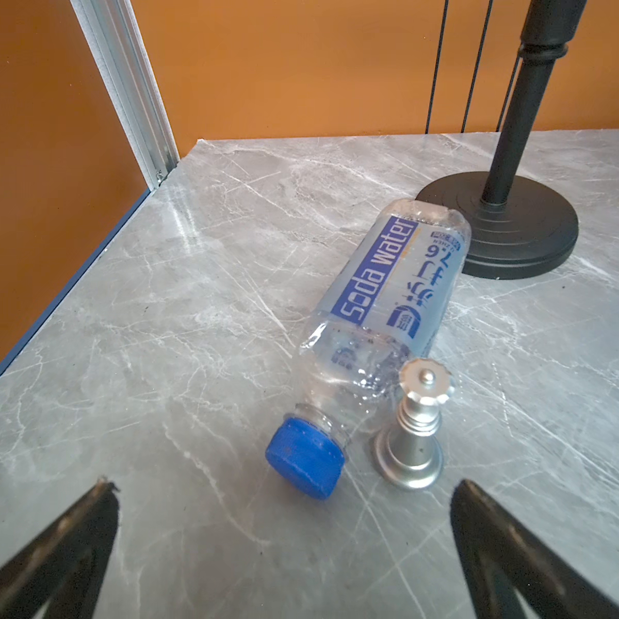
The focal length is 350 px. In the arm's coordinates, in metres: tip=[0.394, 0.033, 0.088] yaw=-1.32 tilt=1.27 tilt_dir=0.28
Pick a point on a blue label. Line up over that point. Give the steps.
Blue label: at (354, 306)
Spot straight below the gripper: (301, 569)
Offset right in the image ≈ 0.034 m
Offset up in the image ≈ 0.087 m
Image right, in the arm's axes = (cos(yaw), sin(yaw)) = (cos(-1.32), sin(-1.32)) = (0.248, -0.969)
Image up, in the arm's axes = (-sin(yaw), cos(yaw)) = (0.969, 0.248)
Move = offset right × image right + offset up × image up = 0.034 × (0.248, -0.969) + 0.087 × (0.969, 0.248) = (0.093, -0.011) m
Goal = tip + move = (0.394, 0.033) + (0.093, -0.011) = (0.487, 0.022) m
Length of the move = √(0.093² + (-0.011)²) = 0.094 m
Already lined up (within 0.02 m)? 0.094 ≥ 0.02, so no
